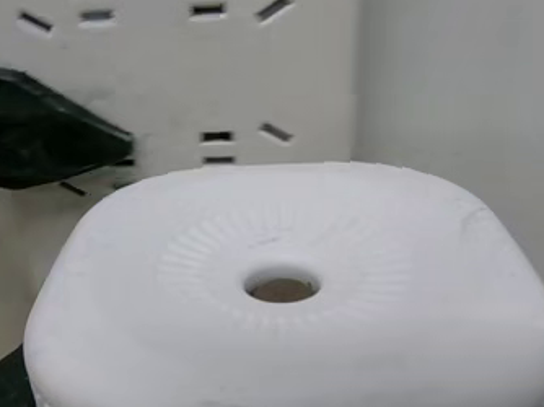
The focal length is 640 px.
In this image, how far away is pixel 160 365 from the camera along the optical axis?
0.193ft

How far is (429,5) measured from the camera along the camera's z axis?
0.544ft

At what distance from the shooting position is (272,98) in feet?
0.550

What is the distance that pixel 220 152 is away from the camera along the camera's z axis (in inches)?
6.82

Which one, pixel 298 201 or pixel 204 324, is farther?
pixel 298 201

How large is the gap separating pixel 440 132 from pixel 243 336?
0.421ft

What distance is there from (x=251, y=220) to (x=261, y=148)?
0.091 meters

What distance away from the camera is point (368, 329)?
6.3 centimetres

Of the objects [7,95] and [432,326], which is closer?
[432,326]

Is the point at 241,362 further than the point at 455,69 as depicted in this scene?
No

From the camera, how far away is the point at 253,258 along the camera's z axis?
7.6 centimetres

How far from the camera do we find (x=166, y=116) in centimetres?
17.2

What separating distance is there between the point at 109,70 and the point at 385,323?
129 mm

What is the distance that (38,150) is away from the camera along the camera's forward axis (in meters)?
0.165

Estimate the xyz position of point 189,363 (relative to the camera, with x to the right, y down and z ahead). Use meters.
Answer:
(-0.008, 0.015, 0.059)

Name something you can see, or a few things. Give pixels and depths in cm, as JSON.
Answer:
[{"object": "white mosquito repellent heater", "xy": [292, 326], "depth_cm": 6.3}]

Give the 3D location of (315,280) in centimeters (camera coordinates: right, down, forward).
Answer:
(0.5, 0.9, 7.3)
